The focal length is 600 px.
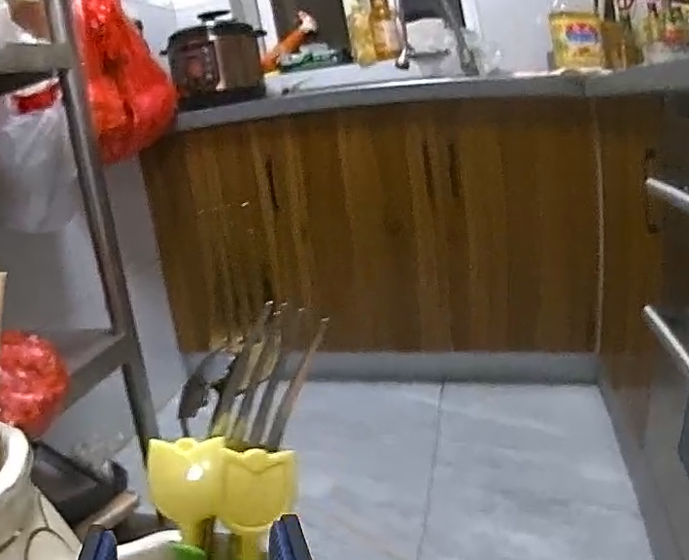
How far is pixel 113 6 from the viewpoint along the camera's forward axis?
1.266 metres

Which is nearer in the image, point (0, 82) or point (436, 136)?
point (0, 82)

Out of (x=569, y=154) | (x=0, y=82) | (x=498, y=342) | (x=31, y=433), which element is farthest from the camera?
(x=498, y=342)

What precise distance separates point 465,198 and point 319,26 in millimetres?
989

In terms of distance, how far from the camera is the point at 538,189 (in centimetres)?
142.2

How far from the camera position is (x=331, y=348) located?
5.384ft

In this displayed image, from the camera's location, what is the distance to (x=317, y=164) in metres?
1.507

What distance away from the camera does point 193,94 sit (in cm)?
159.6

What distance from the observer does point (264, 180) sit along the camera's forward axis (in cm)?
154.1

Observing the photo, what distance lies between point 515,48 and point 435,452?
4.287ft

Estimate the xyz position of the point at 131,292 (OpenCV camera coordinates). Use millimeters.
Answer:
(-557, 24, 1511)

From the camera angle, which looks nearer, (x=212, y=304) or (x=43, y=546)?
(x=43, y=546)

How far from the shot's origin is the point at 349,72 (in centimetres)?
195.7

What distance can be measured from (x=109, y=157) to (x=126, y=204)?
23.1 cm

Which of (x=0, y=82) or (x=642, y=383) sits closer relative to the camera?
(x=0, y=82)

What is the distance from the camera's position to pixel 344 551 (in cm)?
99.9

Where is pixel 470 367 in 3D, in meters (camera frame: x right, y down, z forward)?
(0.344, 0.223, 1.582)

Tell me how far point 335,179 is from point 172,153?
44.8 cm

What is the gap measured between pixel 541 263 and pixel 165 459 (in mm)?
1430

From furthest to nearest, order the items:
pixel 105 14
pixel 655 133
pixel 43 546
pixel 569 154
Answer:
1. pixel 569 154
2. pixel 105 14
3. pixel 655 133
4. pixel 43 546

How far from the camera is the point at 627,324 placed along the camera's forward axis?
1.199 meters

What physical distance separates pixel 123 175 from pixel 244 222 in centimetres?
35.0

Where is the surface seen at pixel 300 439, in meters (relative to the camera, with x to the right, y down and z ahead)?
(-0.099, 0.378, 1.387)
